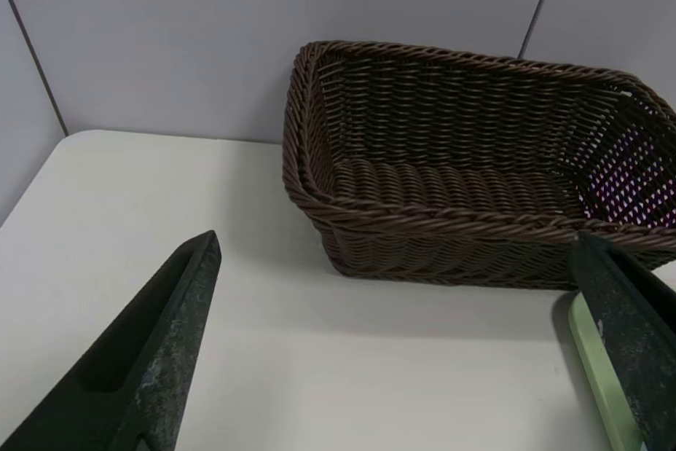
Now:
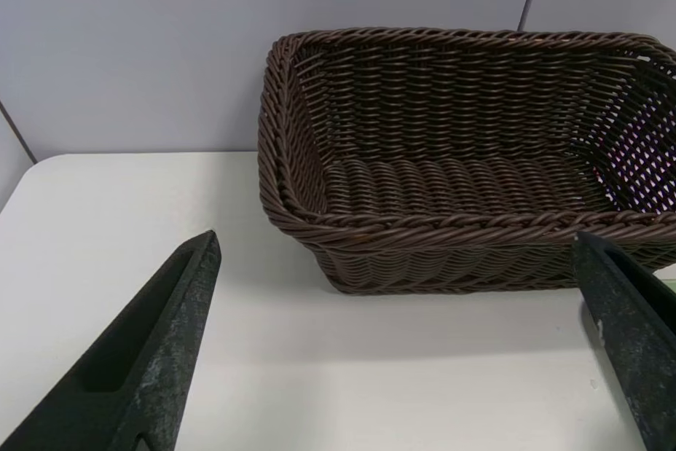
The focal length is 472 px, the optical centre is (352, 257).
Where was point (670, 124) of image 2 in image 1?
[644, 153]
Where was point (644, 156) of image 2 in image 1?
[620, 179]
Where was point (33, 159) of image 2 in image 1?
[66, 131]
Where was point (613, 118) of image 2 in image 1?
[596, 144]
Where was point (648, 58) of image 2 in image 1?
[630, 94]
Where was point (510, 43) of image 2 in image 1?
[510, 68]
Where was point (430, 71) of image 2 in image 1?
[437, 86]
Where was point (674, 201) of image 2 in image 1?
[642, 220]
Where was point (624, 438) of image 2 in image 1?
[579, 419]
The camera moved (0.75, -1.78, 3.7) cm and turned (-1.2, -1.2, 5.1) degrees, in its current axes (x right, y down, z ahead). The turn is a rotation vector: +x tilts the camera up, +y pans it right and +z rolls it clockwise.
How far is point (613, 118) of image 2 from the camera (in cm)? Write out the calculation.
Same point in image 1: (596, 144)
Lens distortion: small
Without the rotation = (596, 144) rotated by (1.2, 1.2, -5.1) degrees = (598, 110)
Parallax in x = 598 − 613 = -15 px
Pixels from centre = 598 − 352 = 246 px
Depth = (focal length × move right − pixels from centre × move ahead) / parallax = (472 × 0.75 − 246 × 3.7) / (-15) = (354 − 910.2) / (-15) = -556.2 / (-15) = 37.1 cm
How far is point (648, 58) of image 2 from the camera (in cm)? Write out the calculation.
Same point in image 1: (630, 94)
Lens distortion: small
Without the rotation = (630, 94) rotated by (1.2, 1.2, -5.1) degrees = (629, 56)
Parallax in x = 629 − 648 = -19 px
Pixels from centre = 629 − 352 = 277 px
Depth = (focal length × move right − pixels from centre × move ahead) / parallax = (472 × 0.75 − 277 × 3.7) / (-19) = (354 − 1024.9) / (-19) = -670.9 / (-19) = 35.3 cm
